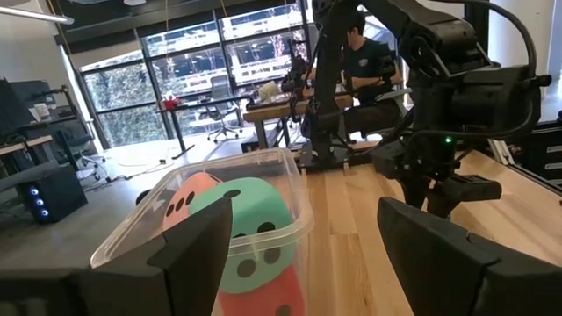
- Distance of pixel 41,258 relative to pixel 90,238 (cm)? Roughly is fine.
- Approximately 35 cm
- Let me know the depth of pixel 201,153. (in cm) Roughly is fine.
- Approximately 407 cm
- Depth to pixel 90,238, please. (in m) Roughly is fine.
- Approximately 2.47 m
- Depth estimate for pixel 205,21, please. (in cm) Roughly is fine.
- Approximately 408 cm
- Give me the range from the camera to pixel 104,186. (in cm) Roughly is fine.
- Approximately 385 cm
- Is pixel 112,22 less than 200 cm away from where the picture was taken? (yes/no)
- No
